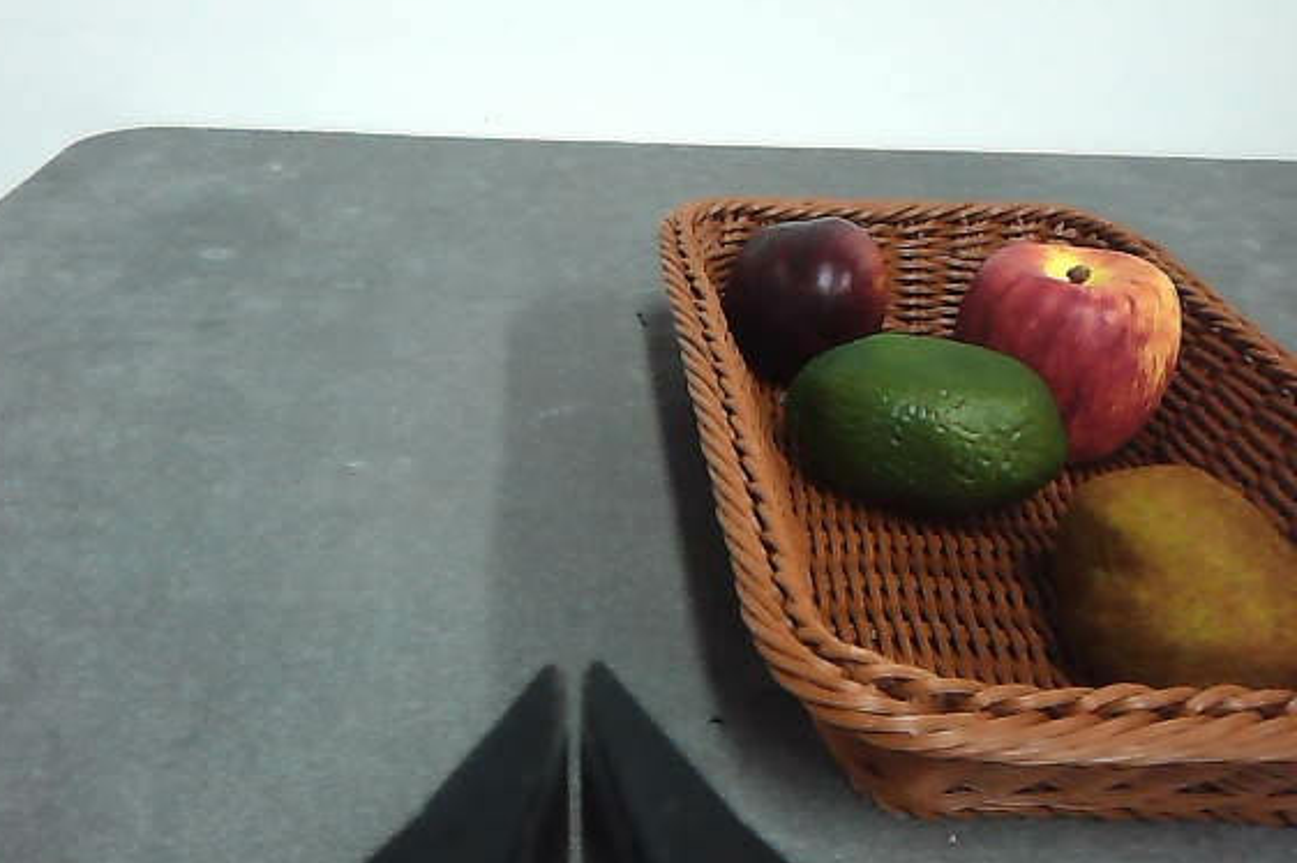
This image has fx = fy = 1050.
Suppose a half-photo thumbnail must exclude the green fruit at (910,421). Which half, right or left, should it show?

left

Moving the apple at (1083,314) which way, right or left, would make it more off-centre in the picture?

right

